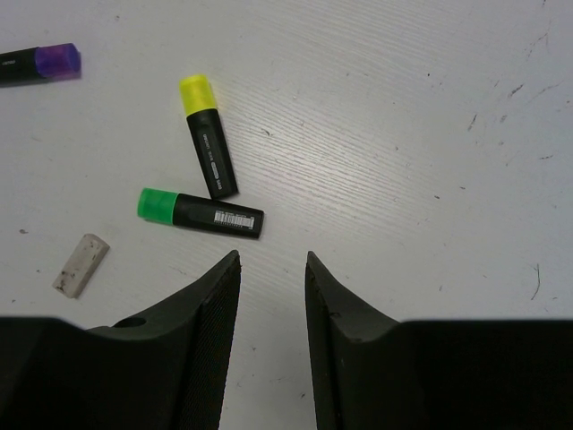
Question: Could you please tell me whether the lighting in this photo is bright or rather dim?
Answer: Rather dim

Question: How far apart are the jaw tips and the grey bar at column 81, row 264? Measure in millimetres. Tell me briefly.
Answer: About 227 mm straight-line.

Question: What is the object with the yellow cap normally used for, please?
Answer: Highlighting text

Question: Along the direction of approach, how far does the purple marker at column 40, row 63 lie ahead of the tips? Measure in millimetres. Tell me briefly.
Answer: I'd say 218 mm.

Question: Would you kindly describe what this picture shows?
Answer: A dark two-fingered gripper is seen above a pale, scuffed surface with three black-bodied highlighters with coloured caps and a small greyish block.

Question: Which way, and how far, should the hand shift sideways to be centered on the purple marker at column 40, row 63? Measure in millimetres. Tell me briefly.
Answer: My estimate is 213 mm to the left.

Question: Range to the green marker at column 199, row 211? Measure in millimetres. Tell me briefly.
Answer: Roughly 289 mm from the viewpoint.

